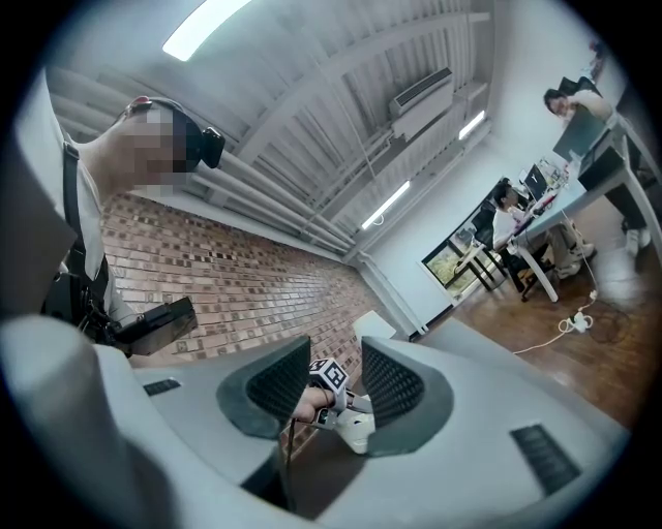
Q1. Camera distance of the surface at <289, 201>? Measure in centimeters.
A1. 180.4 centimeters.

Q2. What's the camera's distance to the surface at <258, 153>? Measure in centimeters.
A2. 117.4 centimeters.

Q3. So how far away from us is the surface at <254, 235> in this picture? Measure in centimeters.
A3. 153.0 centimeters.

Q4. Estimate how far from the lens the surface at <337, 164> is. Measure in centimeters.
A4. 211.0 centimeters.

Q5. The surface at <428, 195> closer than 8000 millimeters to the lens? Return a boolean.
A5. True

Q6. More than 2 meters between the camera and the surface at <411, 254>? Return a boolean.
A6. True

